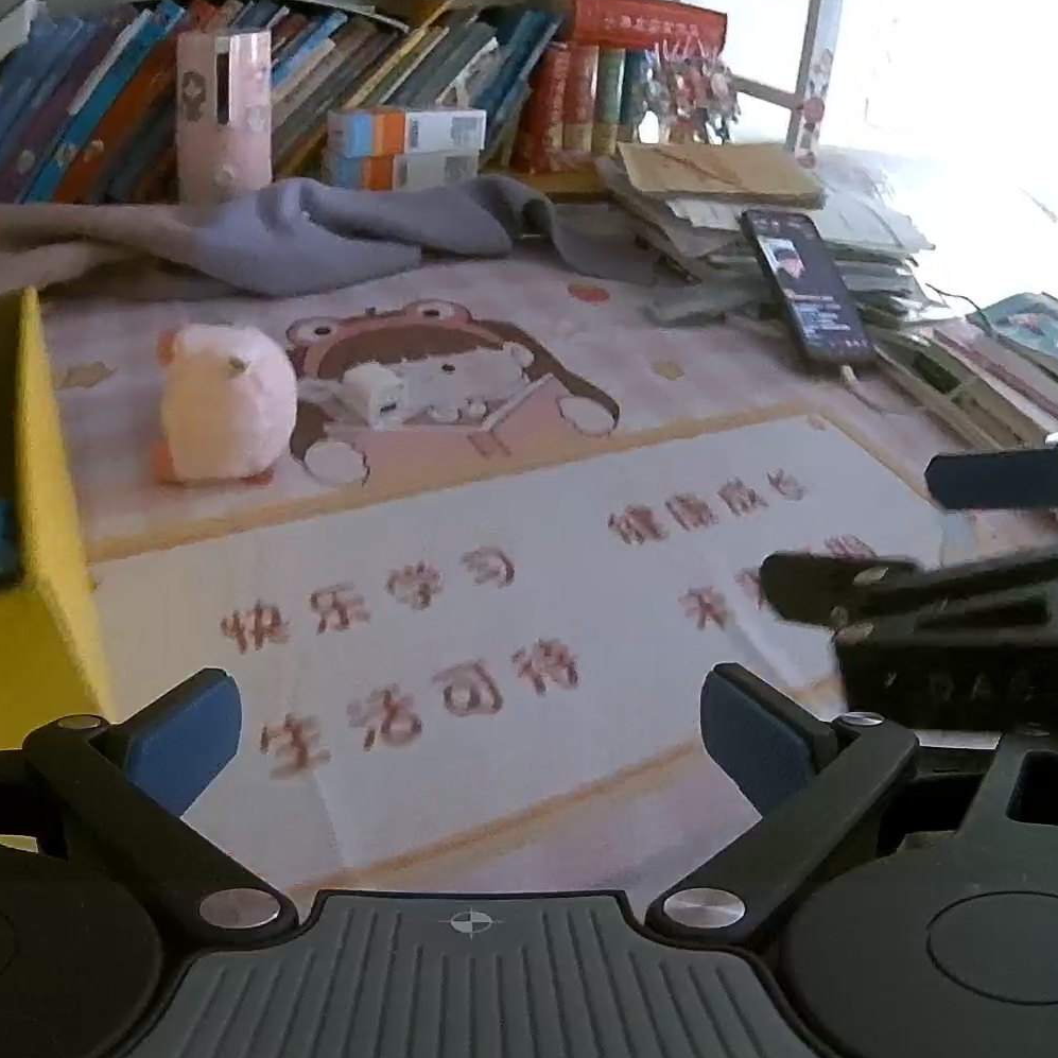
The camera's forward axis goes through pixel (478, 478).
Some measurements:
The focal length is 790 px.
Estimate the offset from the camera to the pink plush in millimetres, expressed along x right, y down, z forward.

(-122, -37, 375)

